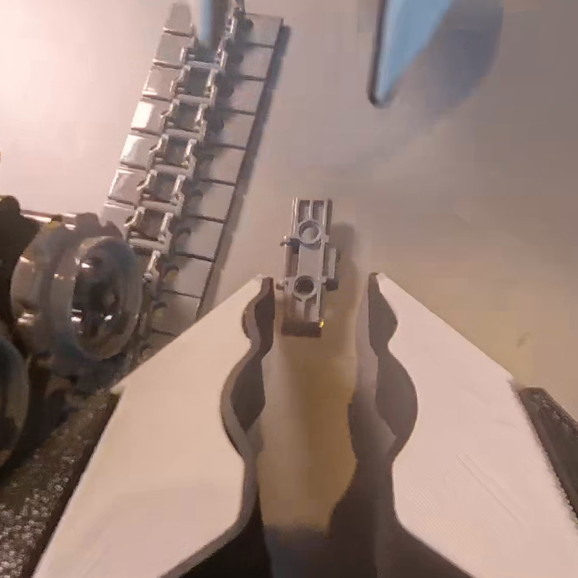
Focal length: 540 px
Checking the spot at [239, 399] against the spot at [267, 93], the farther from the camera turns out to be the spot at [267, 93].
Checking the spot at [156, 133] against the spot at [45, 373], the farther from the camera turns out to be the spot at [156, 133].
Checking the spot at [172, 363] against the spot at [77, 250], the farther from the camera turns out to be the spot at [77, 250].
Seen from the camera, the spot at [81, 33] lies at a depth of 19.7 centimeters.
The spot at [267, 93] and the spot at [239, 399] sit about 11.5 centimeters from each other.
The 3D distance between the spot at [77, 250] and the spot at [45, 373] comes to 3.9 centimeters.
